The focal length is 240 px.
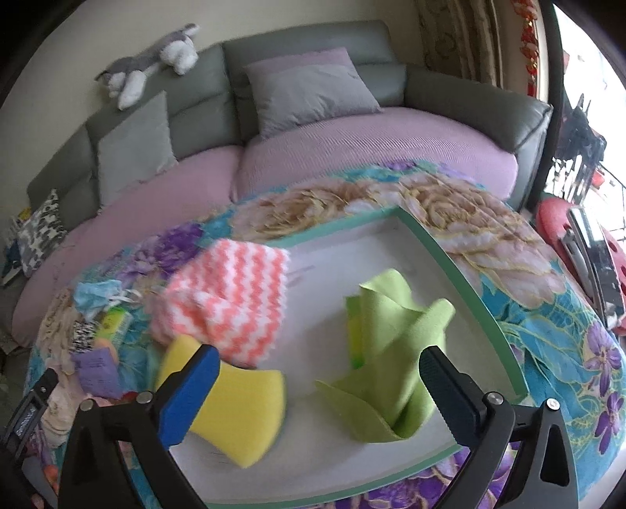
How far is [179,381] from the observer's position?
2.94 inches

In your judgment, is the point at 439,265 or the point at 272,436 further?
the point at 439,265

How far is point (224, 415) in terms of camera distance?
0.133 meters

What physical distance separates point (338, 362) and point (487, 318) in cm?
12.9

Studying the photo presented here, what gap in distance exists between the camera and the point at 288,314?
221mm

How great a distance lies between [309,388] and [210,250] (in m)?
0.157

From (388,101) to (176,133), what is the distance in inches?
34.43

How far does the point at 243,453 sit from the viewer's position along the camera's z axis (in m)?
0.122

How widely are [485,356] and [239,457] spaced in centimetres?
19.9

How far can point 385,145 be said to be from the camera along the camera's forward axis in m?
0.462

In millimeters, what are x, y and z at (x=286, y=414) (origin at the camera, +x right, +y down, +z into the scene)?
(-23, 107, 164)

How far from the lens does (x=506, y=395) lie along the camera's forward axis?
0.412ft

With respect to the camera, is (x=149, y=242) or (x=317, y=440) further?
(x=149, y=242)

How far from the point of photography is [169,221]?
0.424 metres

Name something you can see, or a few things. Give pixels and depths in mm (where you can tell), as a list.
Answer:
- red stool [559, 223]
- yellow sponge [238, 407]: 135 mm
- crumpled green cloth [395, 352]: 117 mm
- pink-and-white zigzag cloth [231, 301]

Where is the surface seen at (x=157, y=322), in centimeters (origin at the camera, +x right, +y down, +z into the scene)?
(-14.4, 4.2, 17.9)

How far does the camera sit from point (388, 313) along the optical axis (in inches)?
6.45

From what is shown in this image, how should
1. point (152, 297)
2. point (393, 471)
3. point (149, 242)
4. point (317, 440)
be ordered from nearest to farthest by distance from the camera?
point (393, 471), point (317, 440), point (152, 297), point (149, 242)
